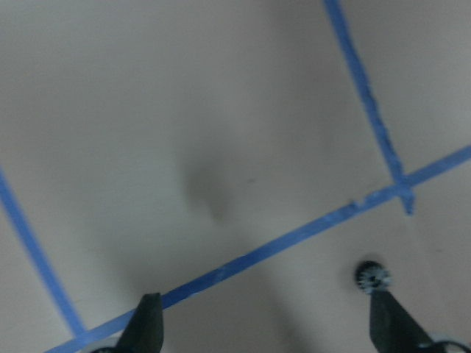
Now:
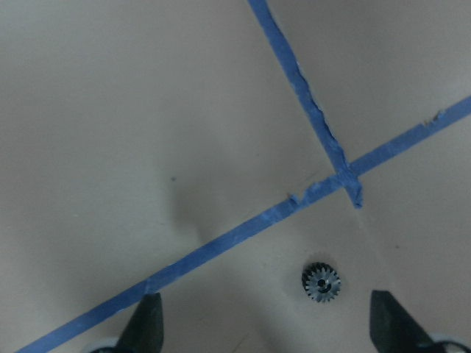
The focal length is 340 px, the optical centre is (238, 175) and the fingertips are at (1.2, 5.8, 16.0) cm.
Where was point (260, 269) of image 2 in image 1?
[319, 264]
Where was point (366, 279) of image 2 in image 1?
[411, 277]
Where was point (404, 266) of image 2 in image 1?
[444, 268]
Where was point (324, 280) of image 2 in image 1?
[375, 276]
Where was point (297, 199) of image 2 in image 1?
[357, 205]
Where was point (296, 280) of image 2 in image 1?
[349, 275]
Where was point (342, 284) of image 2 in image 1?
[390, 281]
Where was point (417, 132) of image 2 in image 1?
[466, 152]
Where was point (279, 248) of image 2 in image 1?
[337, 247]
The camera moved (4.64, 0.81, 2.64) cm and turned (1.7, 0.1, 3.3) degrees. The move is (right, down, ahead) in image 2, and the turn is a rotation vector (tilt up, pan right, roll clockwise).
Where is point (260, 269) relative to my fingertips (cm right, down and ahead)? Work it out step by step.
In image 1: (319, 264)
Lens distortion: small
With the camera's turn undone = (319, 264) rotated by (-1.7, -0.1, -3.3) degrees = (324, 270)
Disparity in x = 324 - 260 = 64 px
Pixels from centre = 324 - 238 = 86 px
Depth = (focal length × move right - pixels from centre × move ahead) / disparity = (340 × 4.64 - 86 × 2.64) / 64 = (1577.6 - 227.04) / 64 = 1350.56 / 64 = 21.1 cm
Right of the camera = (x - centre x) × depth / focal length = (260 - 238) × 21.1 / 340 = 1.4 cm
Down from the camera = (y - centre y) × depth / focal length = (269 - 175) × 21.1 / 340 = 5.8 cm
Offset = (right, down, depth) - fingertips = (1.4, 5.8, 21.1) - (1.2, 5.8, 16.0) = (0.2, 0.0, 5.1) cm
Between the fingers? no
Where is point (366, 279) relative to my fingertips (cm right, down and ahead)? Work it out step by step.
In image 1: (411, 277)
Lens distortion: small
With the camera's turn undone = (411, 277) rotated by (-1.7, -0.1, -3.3) degrees = (418, 278)
Disparity in x = 418 - 366 = 52 px
Pixels from centre = 418 - 238 = 180 px
Depth = (focal length × move right - pixels from centre × move ahead) / disparity = (340 × 4.64 - 180 × 2.64) / 52 = (1577.6 - 475.2) / 52 = 1102.4 / 52 = 21.2 cm
Right of the camera = (x - centre x) × depth / focal length = (366 - 238) × 21.2 / 340 = 8.0 cm
Down from the camera = (y - centre y) × depth / focal length = (279 - 175) × 21.2 / 340 = 6.5 cm
Offset = (right, down, depth) - fingertips = (8.0, 6.5, 21.2) - (1.2, 5.8, 16.0) = (6.8, 0.7, 5.2) cm
Between the fingers? no
